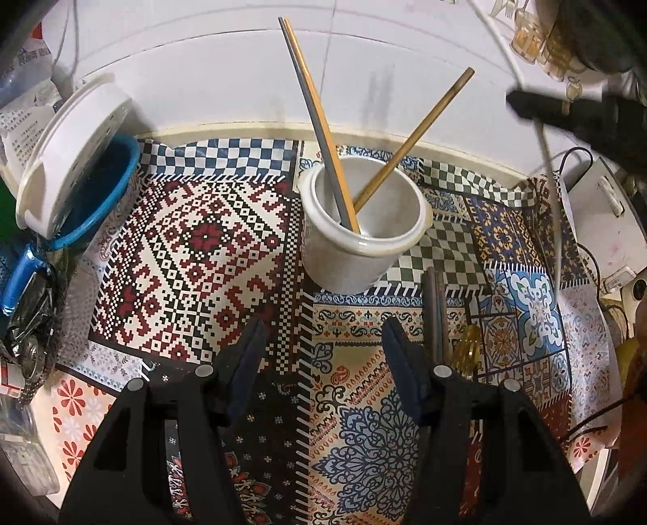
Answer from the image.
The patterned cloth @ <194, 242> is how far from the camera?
23.1 cm.
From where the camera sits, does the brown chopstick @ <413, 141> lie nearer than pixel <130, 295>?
Yes.
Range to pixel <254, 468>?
14.1 cm.
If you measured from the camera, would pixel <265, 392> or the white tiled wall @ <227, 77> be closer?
Pixel <265, 392>.
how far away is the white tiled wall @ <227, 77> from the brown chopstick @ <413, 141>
22.6 cm.
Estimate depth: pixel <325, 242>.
15.8 cm.
